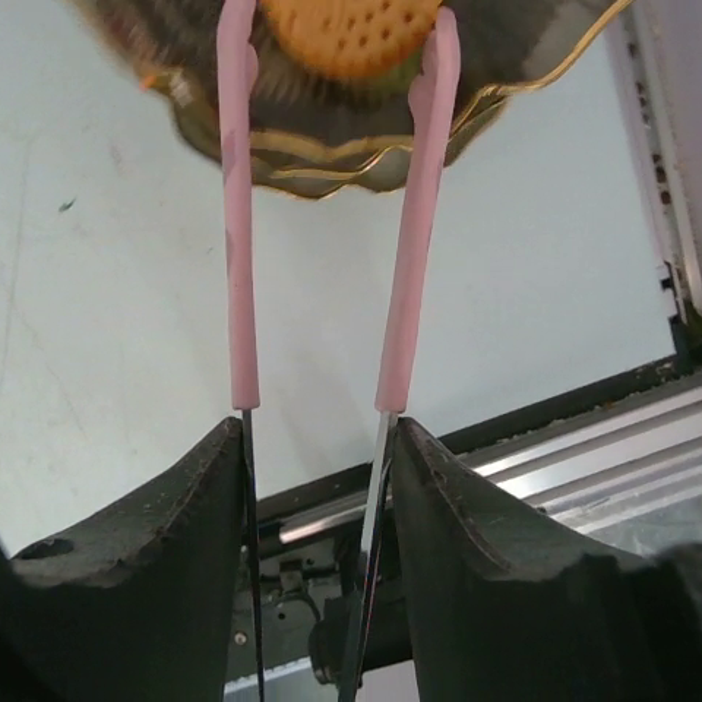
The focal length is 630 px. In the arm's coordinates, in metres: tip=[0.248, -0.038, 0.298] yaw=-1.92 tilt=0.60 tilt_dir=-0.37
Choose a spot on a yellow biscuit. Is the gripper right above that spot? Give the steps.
Yellow biscuit: pixel (351, 37)
Going straight down, the gripper lands at: (316, 256)
Gap right in the image ≈ 0.010 m
Gap up in the image ≈ 0.091 m
Image right, in the arm's axes = (cos(yaw), sin(yaw)) = (cos(-1.92), sin(-1.92)) = (-0.342, -0.940)
Image up, in the arm's axes = (-sin(yaw), cos(yaw)) = (0.940, -0.342)
Move = gap right * image right + gap up * image up = 0.010 * (-0.342, -0.940) + 0.091 * (0.940, -0.342) = (0.082, -0.041) m
New position = tip + move = (0.248, -0.038) + (0.082, -0.041) = (0.330, -0.079) m
Length of the move = sqrt(0.082^2 + (-0.041)^2) = 0.092 m
Lined up (within 0.02 m)? 0.092 >= 0.02, so no
